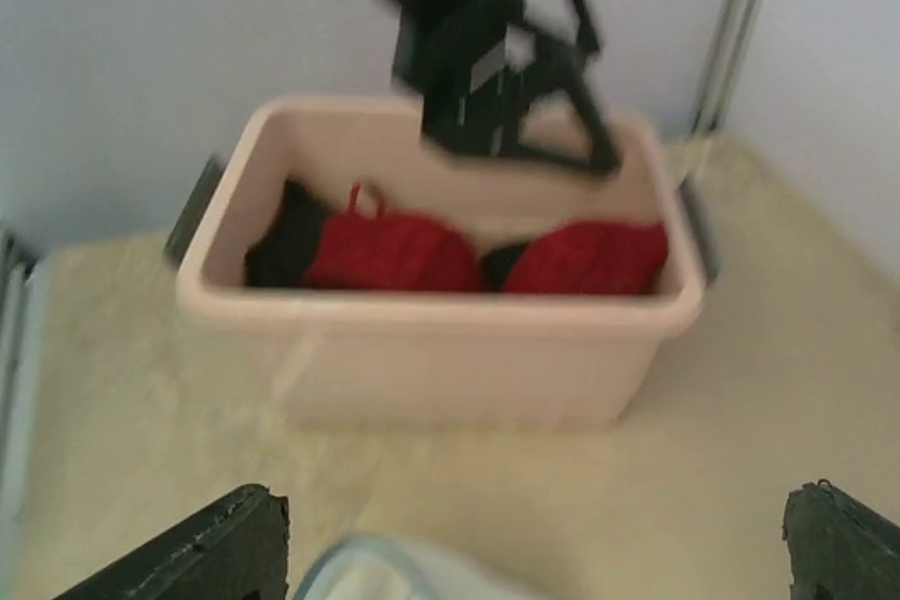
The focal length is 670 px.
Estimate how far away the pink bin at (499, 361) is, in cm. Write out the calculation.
Actual size ≈ 29.1 cm
Opposite edges: (185, 258), (701, 267)
Size in the image = √((701 - 185)² + (267 - 258)²) = 516 px
Depth = focal length · actual size / size in the image = 670 · 29.1 / 516 = 37.8 cm
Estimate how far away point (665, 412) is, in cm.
49.6
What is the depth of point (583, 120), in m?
0.27
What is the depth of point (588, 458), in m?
0.46
